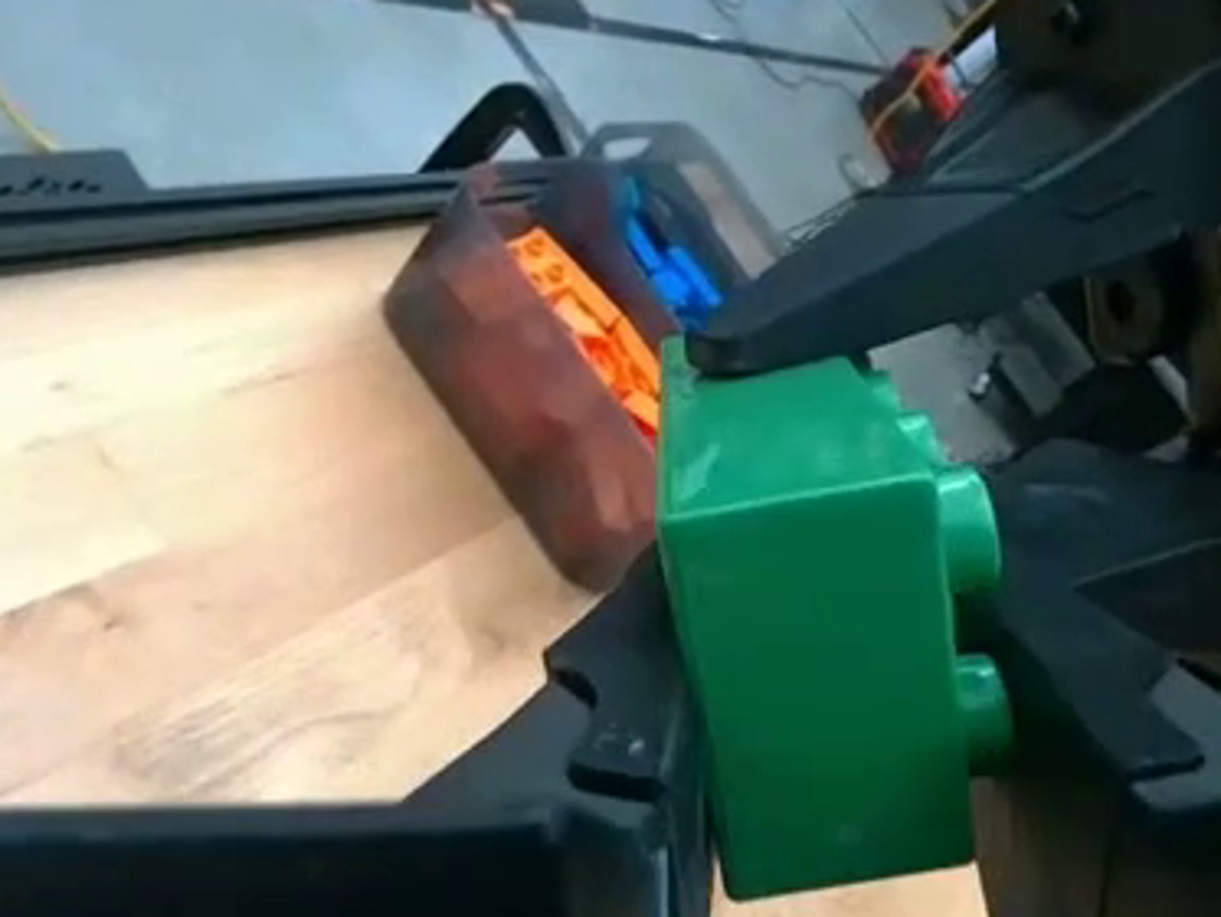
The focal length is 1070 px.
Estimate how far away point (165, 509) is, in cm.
36.3
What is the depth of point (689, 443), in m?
0.089
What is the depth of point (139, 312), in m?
0.399
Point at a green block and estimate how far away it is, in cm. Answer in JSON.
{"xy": [826, 532], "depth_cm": 7.5}
